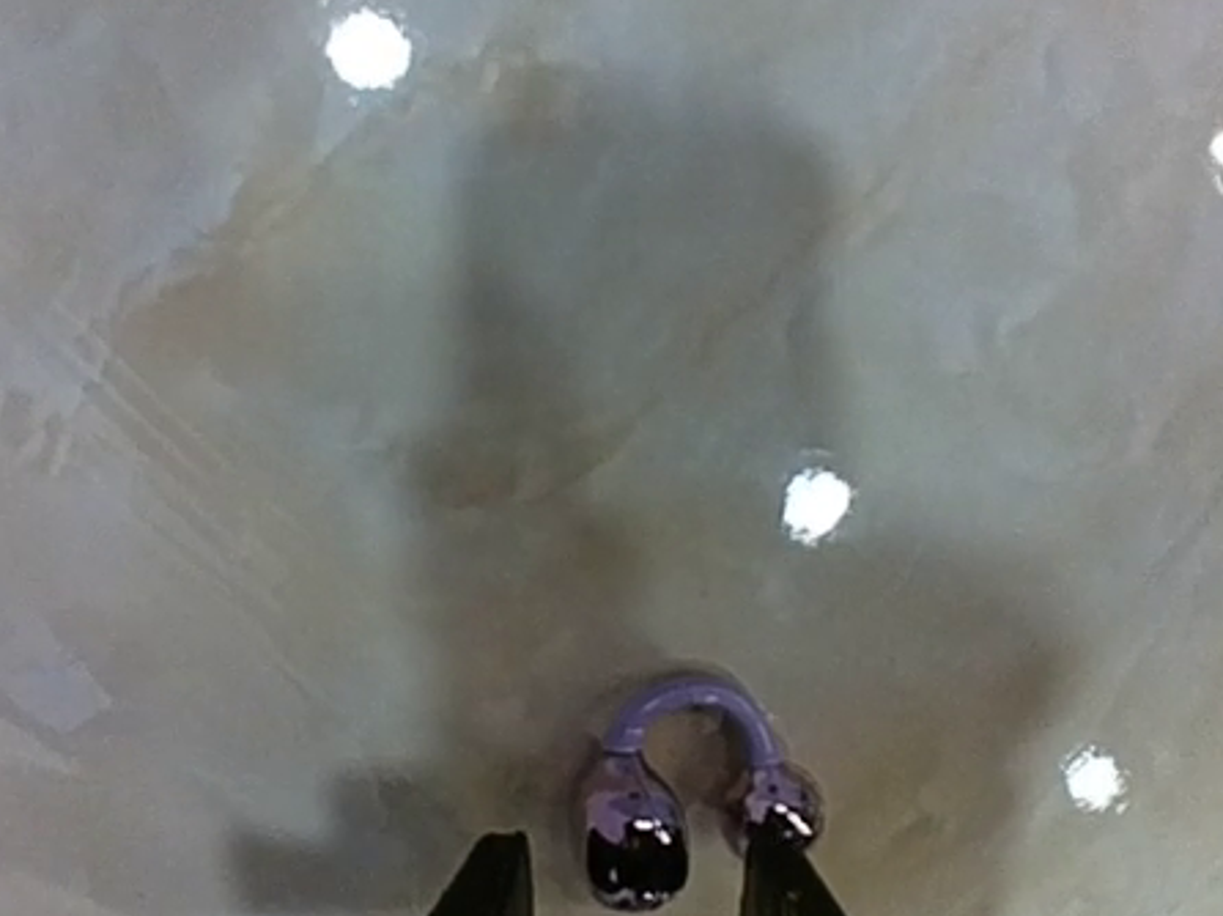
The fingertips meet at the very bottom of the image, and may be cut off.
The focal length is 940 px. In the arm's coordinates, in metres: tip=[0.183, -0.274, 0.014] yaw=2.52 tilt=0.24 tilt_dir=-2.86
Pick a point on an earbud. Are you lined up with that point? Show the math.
Earbud: at (637, 854)
Going straight down, the gripper lands at: (636, 873)
Gap right in the picture ≈ 0.000 m
Gap up in the picture ≈ 0.002 m
Picture right, in the arm's axes = (cos(yaw), sin(yaw)) = (cos(2.52), sin(2.52)) = (-0.813, 0.582)
Picture up, in the arm's axes = (-sin(yaw), cos(yaw)) = (-0.582, -0.813)
Move = gap right * picture right + gap up * picture up = 0.000 * (-0.813, 0.582) + 0.002 * (-0.582, -0.813) = (-0.001, -0.002) m
New position = tip + move = (0.183, -0.274) + (-0.001, -0.002) = (0.182, -0.276) m
Length of the move = sqrt((-0.001)^2 + (-0.002)^2) = 0.002 m
Lined up (within 0.02 m)? 0.002 < 0.02, so yes
